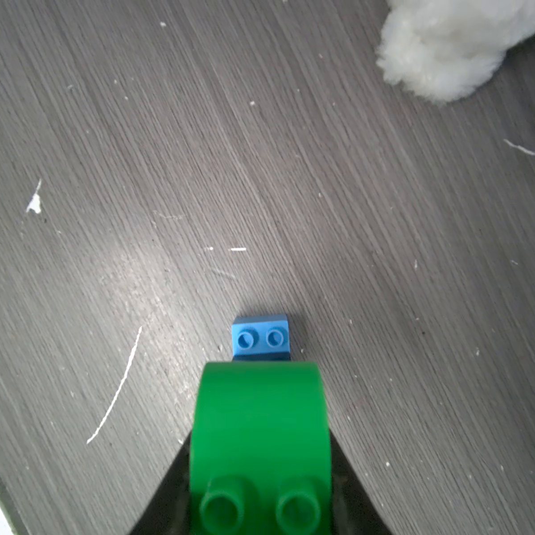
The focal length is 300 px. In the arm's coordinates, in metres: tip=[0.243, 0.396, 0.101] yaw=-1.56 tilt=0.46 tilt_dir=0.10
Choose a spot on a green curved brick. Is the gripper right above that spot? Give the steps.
Green curved brick: pixel (259, 444)
Where the gripper would land: (268, 440)
Gap right in the picture ≈ -0.002 m
Gap up in the picture ≈ 0.013 m
Picture right, in the arm's axes = (cos(yaw), sin(yaw)) = (cos(-1.56), sin(-1.56)) = (0.011, -1.000)
Picture up, in the arm's axes = (-sin(yaw), cos(yaw)) = (1.000, 0.011)
Move = gap right · picture right + gap up · picture up = -0.002 · (0.011, -1.000) + 0.013 · (1.000, 0.011) = (0.013, 0.002) m
New position = tip + move = (0.243, 0.396) + (0.013, 0.002) = (0.256, 0.398) m
Distance to move = √(0.013² + 0.002²) = 0.013 m
Lined up (within 0.02 m)? 0.013 < 0.02, so yes
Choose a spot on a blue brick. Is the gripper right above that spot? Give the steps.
Blue brick: pixel (262, 333)
Where the gripper would land: (268, 440)
Gap right in the picture ≈ -0.007 m
Gap up in the picture ≈ 0.018 m
Picture right, in the arm's axes = (cos(yaw), sin(yaw)) = (cos(-1.56), sin(-1.56)) = (0.011, -1.000)
Picture up, in the arm's axes = (-sin(yaw), cos(yaw)) = (1.000, 0.011)
Move = gap right · picture right + gap up · picture up = -0.007 · (0.011, -1.000) + 0.018 · (1.000, 0.011) = (0.018, 0.007) m
New position = tip + move = (0.243, 0.396) + (0.018, 0.007) = (0.261, 0.403) m
Distance to move = √(0.018² + 0.007²) = 0.019 m
Lined up (within 0.02 m)? 0.019 < 0.02, so yes
